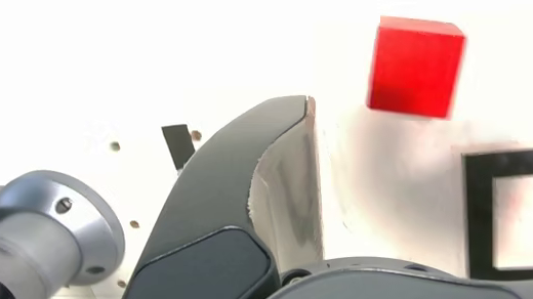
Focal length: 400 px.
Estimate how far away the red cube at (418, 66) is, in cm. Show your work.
Real size ≈ 3.8 cm
Edges: (373, 60), (458, 72)
Size in the image = √((458 − 373)² + (72 − 60)²) = 86 px
Depth = focal length × real size / size in the image = 400 × 3.8 / 86 = 17.7 cm
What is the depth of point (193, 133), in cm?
26.8
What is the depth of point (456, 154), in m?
0.242
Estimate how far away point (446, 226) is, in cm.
26.4
